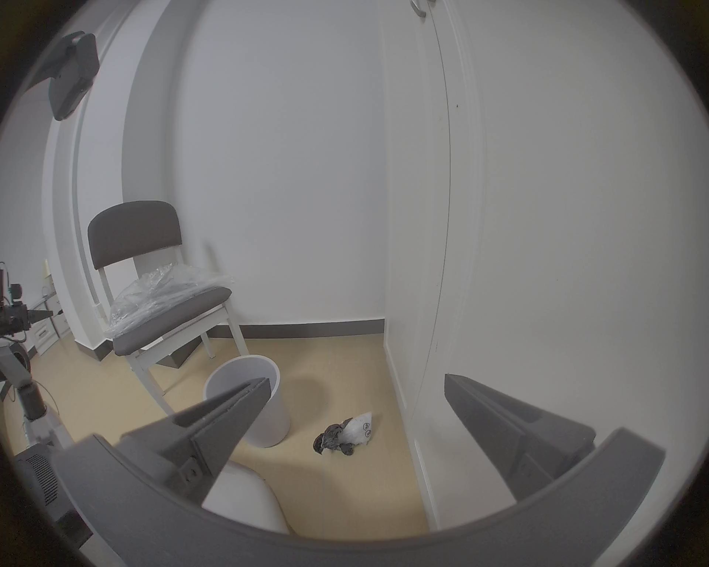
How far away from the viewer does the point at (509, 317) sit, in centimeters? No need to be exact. Around 15 cm.
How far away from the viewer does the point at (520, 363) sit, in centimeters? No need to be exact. Around 13 cm.
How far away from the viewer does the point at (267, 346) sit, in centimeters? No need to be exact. Around 94 cm.
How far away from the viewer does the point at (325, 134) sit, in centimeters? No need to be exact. Around 65 cm.
